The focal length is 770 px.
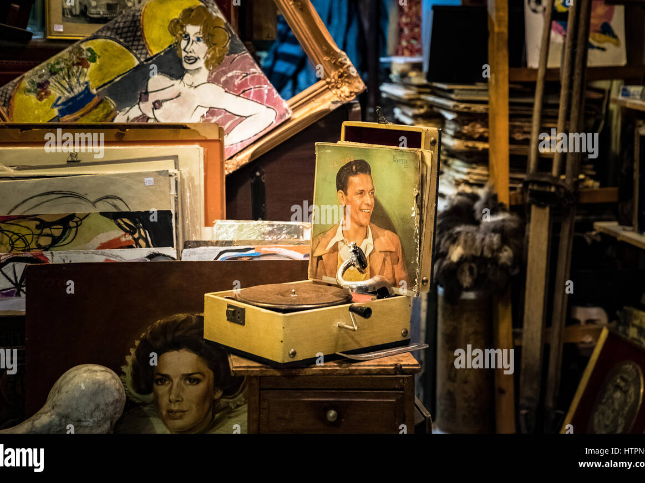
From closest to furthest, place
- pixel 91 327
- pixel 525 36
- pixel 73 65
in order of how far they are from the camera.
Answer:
1. pixel 91 327
2. pixel 73 65
3. pixel 525 36

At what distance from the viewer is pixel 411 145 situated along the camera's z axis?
6.46 feet

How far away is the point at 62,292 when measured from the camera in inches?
78.8

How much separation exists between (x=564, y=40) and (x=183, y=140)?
1.87 metres

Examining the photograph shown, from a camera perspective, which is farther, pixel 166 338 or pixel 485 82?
pixel 485 82

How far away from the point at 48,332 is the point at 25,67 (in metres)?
1.12

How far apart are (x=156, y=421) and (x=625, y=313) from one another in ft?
7.29

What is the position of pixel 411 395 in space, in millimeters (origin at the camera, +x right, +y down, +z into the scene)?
(203, 353, 1768)

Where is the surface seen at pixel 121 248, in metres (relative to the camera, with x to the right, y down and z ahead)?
(-0.57, 0.02, 2.20)

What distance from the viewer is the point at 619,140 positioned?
353 centimetres

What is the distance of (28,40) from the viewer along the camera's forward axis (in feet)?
8.88

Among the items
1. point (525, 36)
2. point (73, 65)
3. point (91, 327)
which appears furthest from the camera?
point (525, 36)

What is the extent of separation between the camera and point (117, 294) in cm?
203

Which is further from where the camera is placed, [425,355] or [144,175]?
[425,355]

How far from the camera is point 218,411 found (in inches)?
81.9

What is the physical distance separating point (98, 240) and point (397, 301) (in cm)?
90

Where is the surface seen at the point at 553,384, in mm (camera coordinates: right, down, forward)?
(1035, 639, 3452)

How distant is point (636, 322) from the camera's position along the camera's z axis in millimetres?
3300

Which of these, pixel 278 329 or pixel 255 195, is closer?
pixel 278 329

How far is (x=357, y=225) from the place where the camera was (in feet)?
6.54

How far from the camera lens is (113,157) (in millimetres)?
2330
